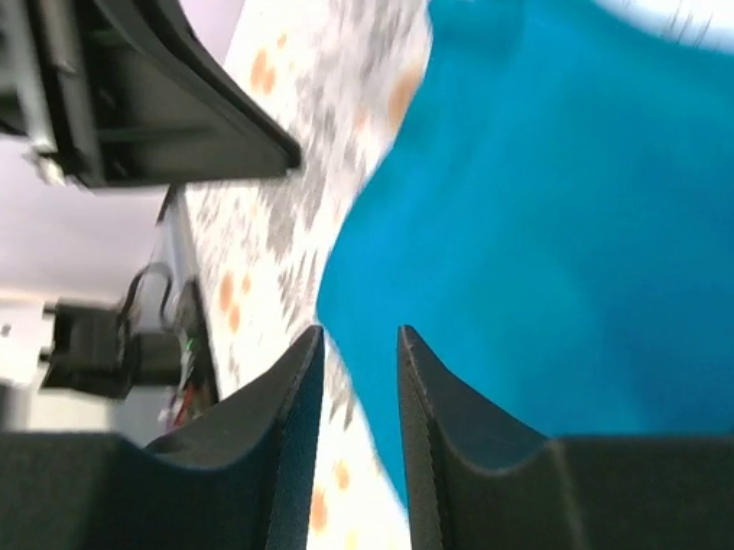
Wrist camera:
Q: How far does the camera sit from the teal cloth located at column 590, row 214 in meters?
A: About 0.191 m.
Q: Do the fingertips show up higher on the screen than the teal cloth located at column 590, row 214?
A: No.
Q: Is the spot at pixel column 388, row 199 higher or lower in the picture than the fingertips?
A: Higher.
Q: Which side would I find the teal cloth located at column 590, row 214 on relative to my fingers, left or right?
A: Right.
